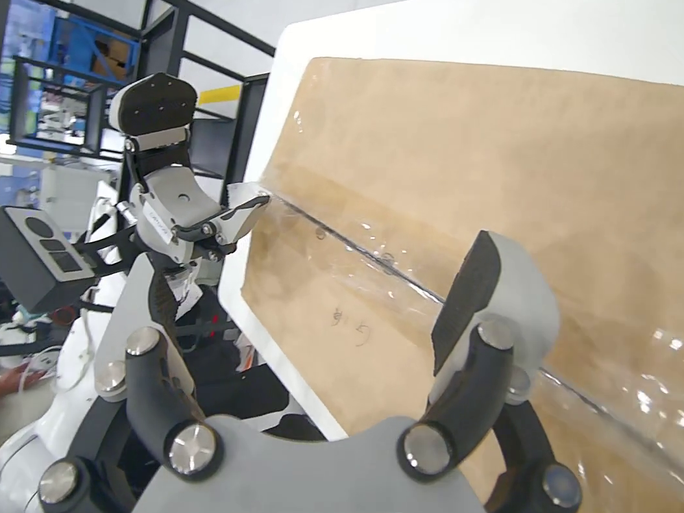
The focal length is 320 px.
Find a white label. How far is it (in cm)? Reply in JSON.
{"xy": [150, 213], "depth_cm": 25.4}
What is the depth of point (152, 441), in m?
0.06
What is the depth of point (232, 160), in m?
1.11
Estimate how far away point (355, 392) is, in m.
0.23
